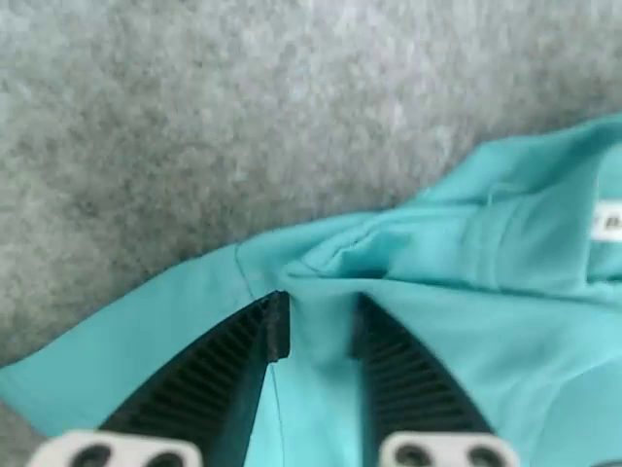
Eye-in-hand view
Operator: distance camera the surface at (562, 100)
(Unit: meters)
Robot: 0.130 meters
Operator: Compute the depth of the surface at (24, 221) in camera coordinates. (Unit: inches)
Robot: 5.6 inches
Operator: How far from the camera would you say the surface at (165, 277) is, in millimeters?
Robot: 143 millimeters
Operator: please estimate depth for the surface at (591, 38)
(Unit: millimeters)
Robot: 124 millimeters
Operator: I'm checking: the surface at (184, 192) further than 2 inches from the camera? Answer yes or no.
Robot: yes
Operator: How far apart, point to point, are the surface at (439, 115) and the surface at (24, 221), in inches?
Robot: 5.2 inches
